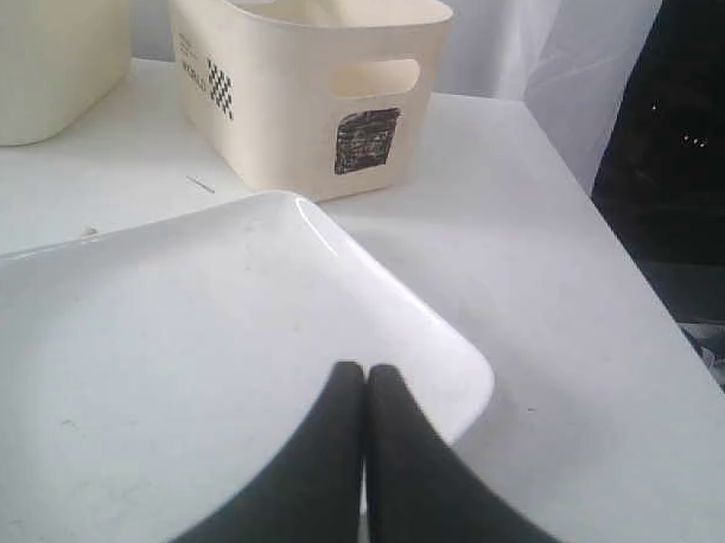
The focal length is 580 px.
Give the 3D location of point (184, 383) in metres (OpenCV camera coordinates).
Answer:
(-0.097, 0.061, 0.325)

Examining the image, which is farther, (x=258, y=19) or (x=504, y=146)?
(x=504, y=146)

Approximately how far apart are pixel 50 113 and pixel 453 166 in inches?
14.54

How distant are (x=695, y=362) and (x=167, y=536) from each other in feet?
1.09

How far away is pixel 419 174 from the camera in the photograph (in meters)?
0.56

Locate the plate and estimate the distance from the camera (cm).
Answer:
(165, 378), 32.7 cm

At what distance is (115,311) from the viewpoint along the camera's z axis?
14.21 inches

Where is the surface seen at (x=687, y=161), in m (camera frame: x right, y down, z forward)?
(0.599, -0.203, 1.077)

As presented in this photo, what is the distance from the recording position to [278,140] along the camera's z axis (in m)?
0.42

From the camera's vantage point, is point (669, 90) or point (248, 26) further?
point (669, 90)

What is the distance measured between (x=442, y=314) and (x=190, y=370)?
6.64 inches

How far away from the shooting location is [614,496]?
306mm

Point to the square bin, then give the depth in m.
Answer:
(307, 81), 0.386 m

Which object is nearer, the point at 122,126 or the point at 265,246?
the point at 265,246

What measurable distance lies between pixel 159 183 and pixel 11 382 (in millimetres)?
227

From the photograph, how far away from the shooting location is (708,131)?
3.449 feet

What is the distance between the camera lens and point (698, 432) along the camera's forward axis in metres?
0.34

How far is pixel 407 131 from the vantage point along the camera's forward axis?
0.48m

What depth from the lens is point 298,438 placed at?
0.09 meters
